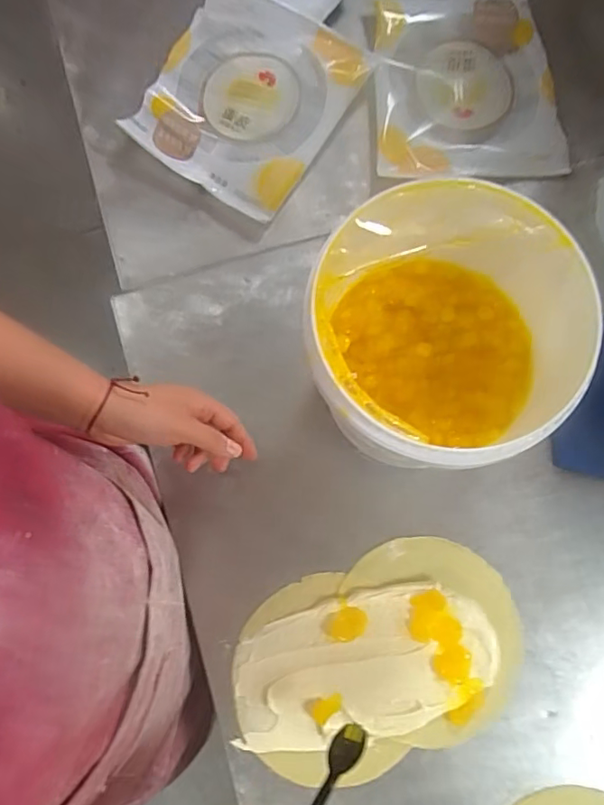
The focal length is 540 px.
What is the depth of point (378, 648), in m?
0.489
